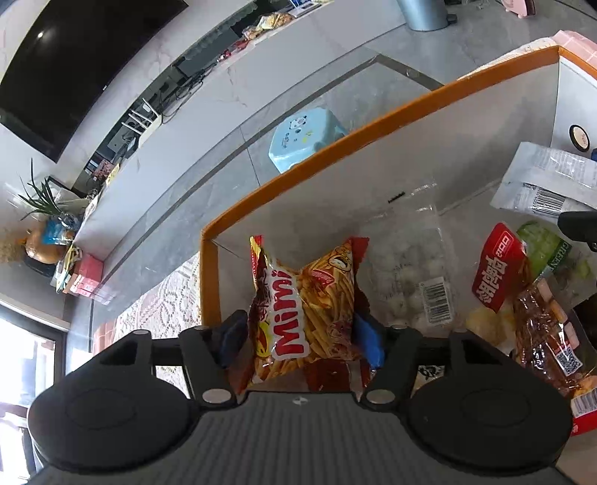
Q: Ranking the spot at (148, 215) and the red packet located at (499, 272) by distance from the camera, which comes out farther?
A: spot at (148, 215)
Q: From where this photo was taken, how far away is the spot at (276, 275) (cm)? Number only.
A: 12.8
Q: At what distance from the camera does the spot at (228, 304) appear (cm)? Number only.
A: 16.1
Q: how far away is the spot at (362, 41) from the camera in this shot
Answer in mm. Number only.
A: 1110
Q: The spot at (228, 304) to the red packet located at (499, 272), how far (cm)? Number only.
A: 16.2
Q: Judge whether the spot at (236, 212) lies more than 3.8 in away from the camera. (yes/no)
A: yes
